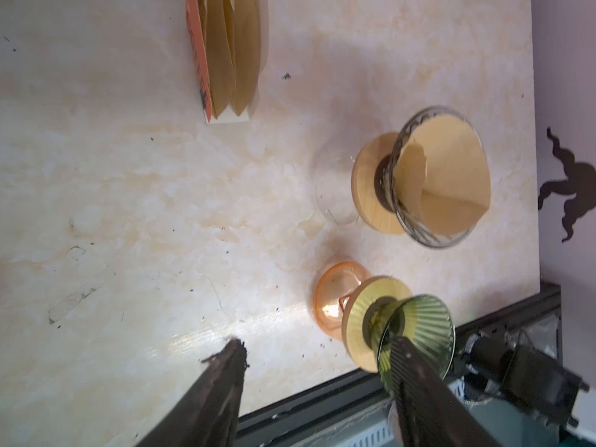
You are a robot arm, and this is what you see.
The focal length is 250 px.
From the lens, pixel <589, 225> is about 503mm away.
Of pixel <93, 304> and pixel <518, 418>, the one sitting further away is pixel <518, 418>.
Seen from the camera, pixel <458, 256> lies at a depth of 454mm.
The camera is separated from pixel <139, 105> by 283mm.
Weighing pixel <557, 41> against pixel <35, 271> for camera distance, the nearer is pixel <35, 271>.
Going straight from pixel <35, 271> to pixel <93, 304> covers 57mm.
